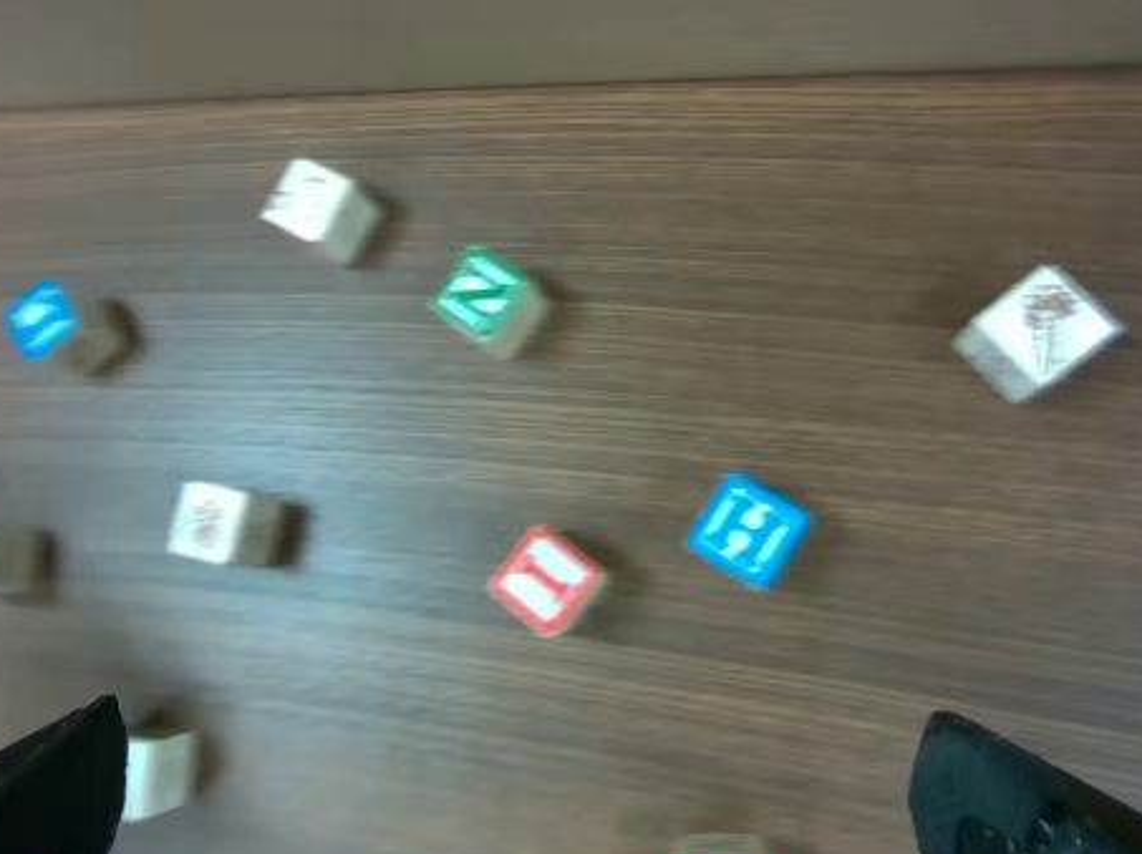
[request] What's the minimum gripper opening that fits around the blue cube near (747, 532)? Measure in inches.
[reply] I'd put it at 1.3 in.
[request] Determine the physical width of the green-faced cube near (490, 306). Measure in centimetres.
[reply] Something like 3.9 cm.
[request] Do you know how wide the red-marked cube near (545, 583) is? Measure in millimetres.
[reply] Roughly 33 mm.
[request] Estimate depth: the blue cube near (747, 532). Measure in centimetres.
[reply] It's about 28.1 cm away.
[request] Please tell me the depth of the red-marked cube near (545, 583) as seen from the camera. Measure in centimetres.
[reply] The camera is 29.6 cm from the red-marked cube near (545, 583).
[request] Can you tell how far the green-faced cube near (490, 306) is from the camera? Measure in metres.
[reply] Close to 0.318 m.
